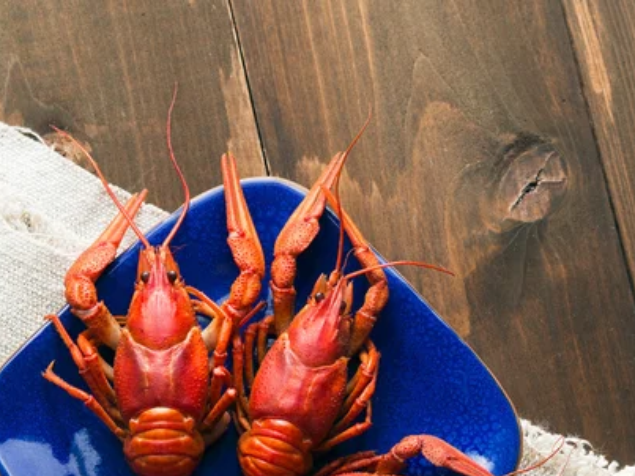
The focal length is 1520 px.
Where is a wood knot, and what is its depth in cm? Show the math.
Position in the image: (533, 183)
Opposite edges: (514, 223), (550, 145)
Size in pixels = sqrt((550 - 514)^2 + (223 - 145)^2) = 86 px
Physical size ≈ 3.3 cm
Depth = focal length * physical size / size in pixels = 1520 * 3.3 / 86 = 58.3 cm
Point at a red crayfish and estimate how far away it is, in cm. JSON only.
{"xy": [159, 342], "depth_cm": 52.9}
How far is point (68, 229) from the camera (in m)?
0.563
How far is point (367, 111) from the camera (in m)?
0.579
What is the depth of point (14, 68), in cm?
57.5
